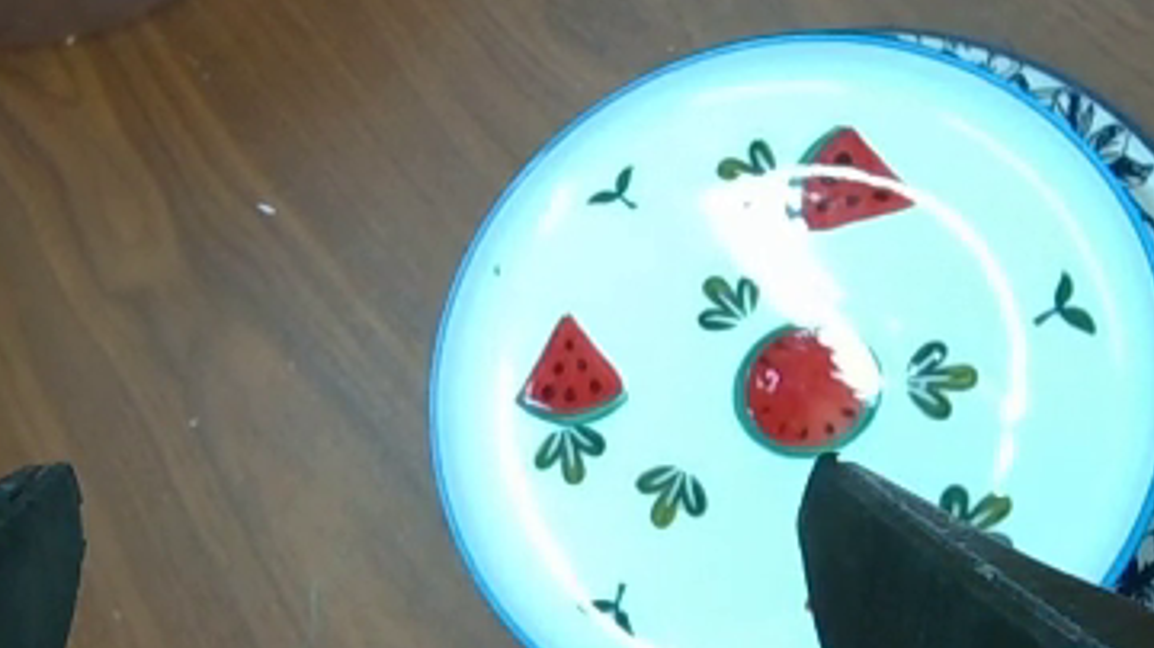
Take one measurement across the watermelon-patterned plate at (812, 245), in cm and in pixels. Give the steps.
Real size ~ 20.5 cm
Edge pixels: (477, 573), (1124, 181)
Size in pixels = sqrt((1124 - 477)**2 + (573 - 181)**2) = 756 px
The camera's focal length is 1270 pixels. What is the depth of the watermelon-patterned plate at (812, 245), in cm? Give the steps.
Depth = focal length * real size / size in pixels = 1270 * 20.5 / 756 = 34.4 cm
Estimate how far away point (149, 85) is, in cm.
54.4
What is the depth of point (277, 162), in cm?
50.3
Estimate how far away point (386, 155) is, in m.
0.481
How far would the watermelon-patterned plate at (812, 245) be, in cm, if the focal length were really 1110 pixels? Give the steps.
Depth = focal length * real size / size in pixels = 1110 * 20.5 / 756 = 30.1 cm
